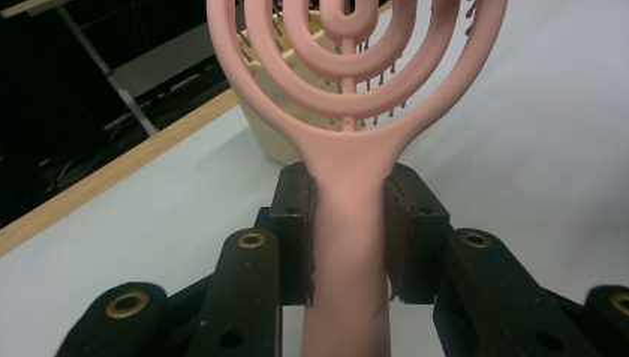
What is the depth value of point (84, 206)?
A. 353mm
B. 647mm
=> A
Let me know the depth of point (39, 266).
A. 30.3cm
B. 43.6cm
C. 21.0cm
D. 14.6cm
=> A
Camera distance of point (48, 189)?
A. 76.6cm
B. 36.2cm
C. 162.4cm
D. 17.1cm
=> C
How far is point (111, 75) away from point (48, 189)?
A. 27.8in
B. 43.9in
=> A
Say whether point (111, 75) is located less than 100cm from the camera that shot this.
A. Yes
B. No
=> B
